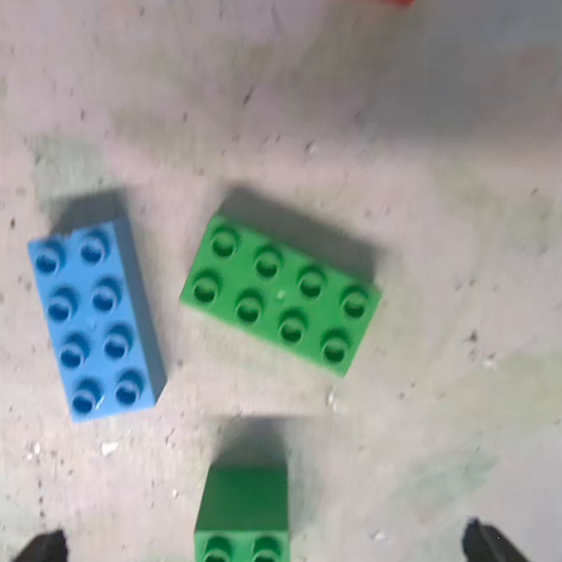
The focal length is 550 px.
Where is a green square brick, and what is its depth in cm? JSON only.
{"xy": [241, 522], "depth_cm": 19.0}
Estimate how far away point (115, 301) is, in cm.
19.1
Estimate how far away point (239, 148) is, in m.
0.206
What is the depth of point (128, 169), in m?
0.209
